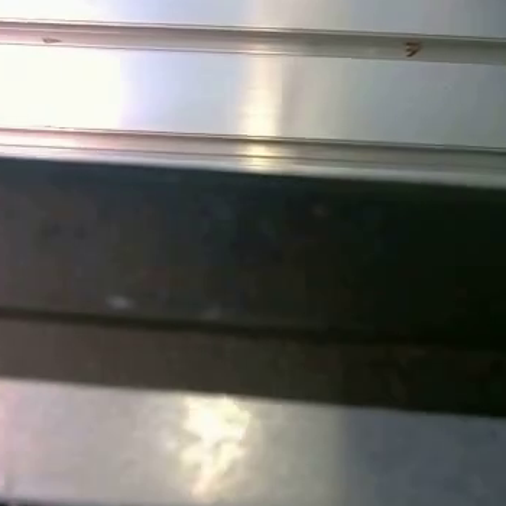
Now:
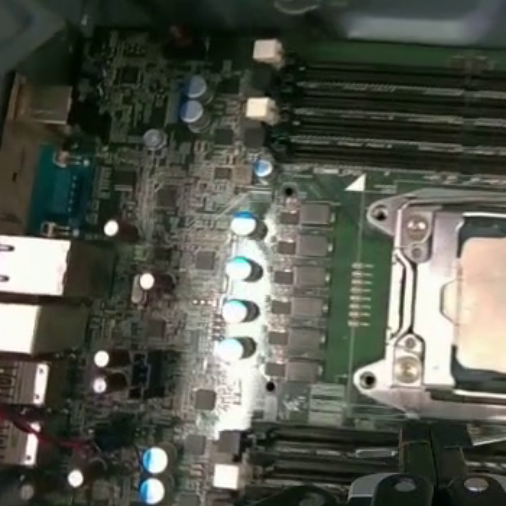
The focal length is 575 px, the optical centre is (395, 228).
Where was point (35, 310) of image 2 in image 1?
out of view
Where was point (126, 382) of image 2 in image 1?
out of view
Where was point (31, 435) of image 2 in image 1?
out of view
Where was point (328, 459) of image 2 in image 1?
out of view
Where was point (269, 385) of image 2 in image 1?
out of view
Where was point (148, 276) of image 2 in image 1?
out of view
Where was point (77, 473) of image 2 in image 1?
out of view
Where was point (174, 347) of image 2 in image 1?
out of view
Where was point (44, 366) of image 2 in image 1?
out of view
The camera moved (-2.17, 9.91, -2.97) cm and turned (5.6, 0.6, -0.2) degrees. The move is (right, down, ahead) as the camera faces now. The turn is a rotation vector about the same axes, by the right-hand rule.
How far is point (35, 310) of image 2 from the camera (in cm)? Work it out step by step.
Match in image 1: out of view, so can't triangulate
Estimated depth ≈ 16.8 cm
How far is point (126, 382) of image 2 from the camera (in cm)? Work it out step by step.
Match in image 1: out of view, so can't triangulate
Estimated depth ≈ 18.8 cm
